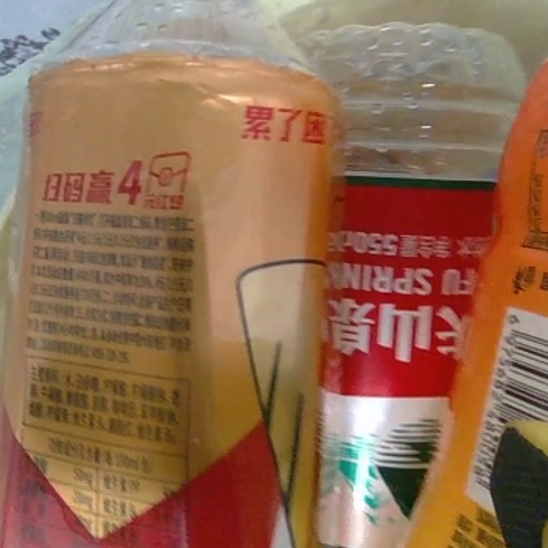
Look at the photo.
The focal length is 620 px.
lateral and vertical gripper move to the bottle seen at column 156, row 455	left: 0.8cm, down: 0.3cm
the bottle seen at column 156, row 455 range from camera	9.6cm
